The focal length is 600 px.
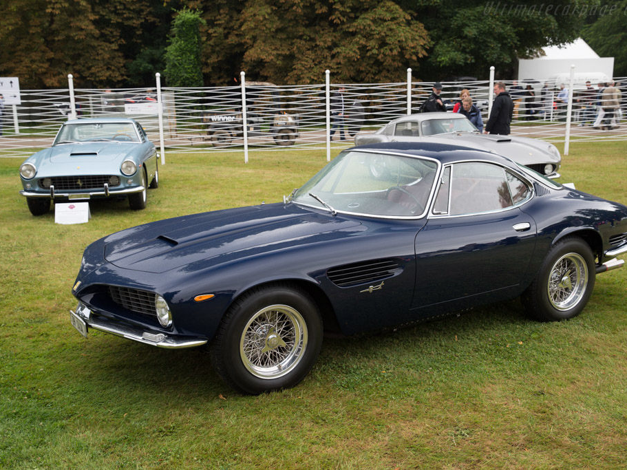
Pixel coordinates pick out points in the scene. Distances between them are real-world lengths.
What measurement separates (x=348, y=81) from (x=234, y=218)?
1067 inches

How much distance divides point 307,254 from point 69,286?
314 cm

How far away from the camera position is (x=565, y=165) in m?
14.4

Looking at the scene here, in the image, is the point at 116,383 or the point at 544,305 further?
the point at 544,305

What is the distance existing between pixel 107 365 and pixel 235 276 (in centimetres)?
140

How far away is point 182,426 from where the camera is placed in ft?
11.2

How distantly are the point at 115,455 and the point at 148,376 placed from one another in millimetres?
925

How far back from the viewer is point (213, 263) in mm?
3590

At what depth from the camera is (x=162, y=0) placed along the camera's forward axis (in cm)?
3844

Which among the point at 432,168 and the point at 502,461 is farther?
the point at 432,168

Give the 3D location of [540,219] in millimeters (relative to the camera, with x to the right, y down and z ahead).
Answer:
(1754, -117, 4678)

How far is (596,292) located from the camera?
5631mm

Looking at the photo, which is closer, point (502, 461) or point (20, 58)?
point (502, 461)

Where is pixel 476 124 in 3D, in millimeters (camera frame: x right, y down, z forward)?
(3758, -2555, 13940)

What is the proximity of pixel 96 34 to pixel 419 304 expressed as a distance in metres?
35.1

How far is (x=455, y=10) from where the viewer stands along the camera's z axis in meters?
33.0

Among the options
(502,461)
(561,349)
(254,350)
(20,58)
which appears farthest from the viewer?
(20,58)

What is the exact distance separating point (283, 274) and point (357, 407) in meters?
0.91

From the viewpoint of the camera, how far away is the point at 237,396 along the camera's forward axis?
147 inches

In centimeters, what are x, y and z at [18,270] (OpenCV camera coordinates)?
(-311, 37, 630)

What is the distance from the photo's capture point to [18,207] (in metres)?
9.76

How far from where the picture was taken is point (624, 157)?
50.8 feet

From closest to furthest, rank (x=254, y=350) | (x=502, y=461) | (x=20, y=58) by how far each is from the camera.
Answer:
(x=502, y=461) < (x=254, y=350) < (x=20, y=58)
